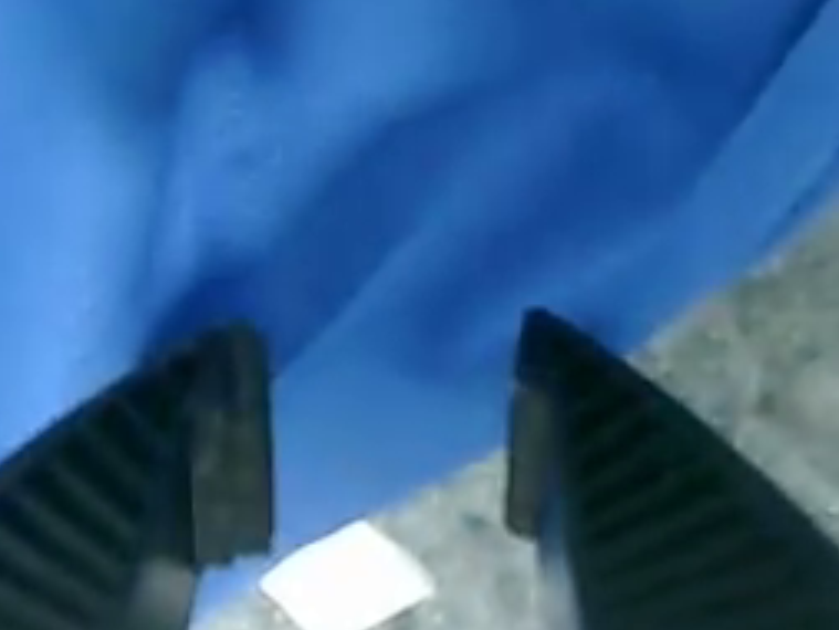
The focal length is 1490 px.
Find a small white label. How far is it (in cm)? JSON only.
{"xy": [346, 585], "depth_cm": 18.4}
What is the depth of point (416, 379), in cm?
14.8
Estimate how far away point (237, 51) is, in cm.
14.4
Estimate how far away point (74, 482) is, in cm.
10.8
